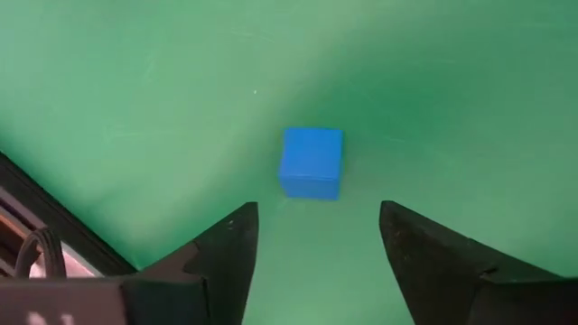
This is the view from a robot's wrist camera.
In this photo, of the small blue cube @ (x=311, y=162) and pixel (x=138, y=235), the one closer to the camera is the small blue cube @ (x=311, y=162).
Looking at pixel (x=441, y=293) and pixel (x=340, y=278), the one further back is pixel (x=340, y=278).
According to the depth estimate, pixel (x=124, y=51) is 148 millimeters from the camera.
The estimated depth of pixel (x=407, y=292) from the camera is 85 millimeters.
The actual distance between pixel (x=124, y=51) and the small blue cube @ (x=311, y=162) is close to 114 millimeters.
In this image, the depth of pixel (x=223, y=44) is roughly 137 millimeters.
